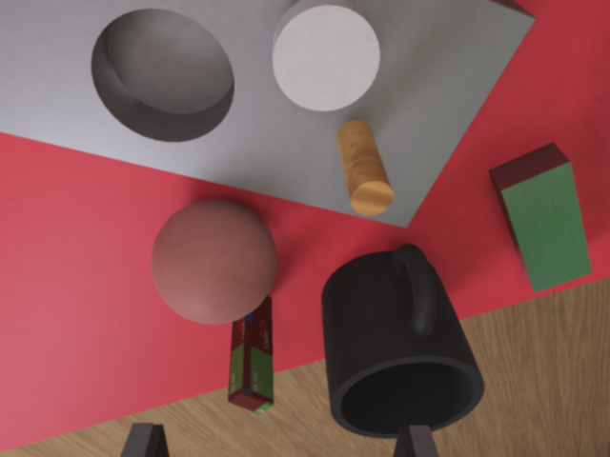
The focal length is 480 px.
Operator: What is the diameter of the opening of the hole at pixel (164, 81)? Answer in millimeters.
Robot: 49
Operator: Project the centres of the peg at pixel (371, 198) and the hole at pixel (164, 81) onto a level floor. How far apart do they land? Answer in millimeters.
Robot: 73
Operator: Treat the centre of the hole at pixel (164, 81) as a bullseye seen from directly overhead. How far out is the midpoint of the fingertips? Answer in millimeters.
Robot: 54
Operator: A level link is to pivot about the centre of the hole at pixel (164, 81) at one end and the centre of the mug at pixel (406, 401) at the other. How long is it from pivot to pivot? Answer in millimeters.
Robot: 174
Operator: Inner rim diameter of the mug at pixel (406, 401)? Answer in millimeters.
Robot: 65
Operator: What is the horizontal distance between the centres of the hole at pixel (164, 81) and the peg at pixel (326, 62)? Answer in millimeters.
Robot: 56
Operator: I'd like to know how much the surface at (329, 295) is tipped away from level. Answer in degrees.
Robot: 87
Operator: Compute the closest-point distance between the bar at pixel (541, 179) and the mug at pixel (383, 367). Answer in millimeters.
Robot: 43
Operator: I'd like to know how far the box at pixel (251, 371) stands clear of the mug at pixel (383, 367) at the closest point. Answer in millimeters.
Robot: 27
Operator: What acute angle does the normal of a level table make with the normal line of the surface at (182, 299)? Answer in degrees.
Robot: 23
